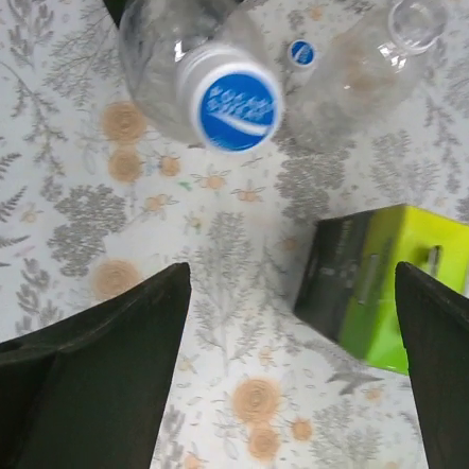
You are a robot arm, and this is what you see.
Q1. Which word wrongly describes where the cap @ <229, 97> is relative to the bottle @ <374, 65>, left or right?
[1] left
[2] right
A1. 2

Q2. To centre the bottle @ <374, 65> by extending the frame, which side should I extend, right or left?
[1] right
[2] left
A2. 1

